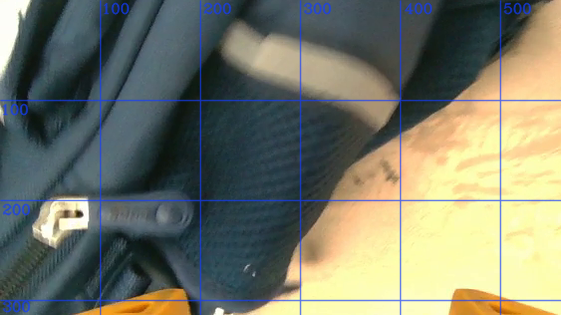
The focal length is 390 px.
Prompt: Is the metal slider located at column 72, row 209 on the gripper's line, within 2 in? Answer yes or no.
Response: No.

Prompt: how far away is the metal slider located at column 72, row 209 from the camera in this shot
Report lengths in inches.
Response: 4.7

